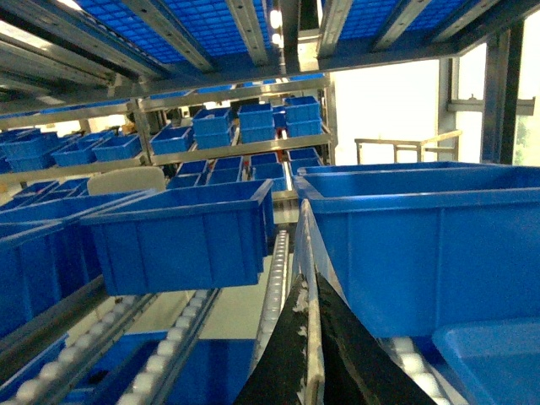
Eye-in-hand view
depth to point (322,384): 0.06 metres
point (248,243) distance to camera: 0.65 metres
viewer distance to point (515,344): 0.37 metres
point (348,388) observed depth: 0.07 metres
farther from lens, point (77,219) or point (378,364): point (77,219)
distance camera to point (324,280): 0.09 metres
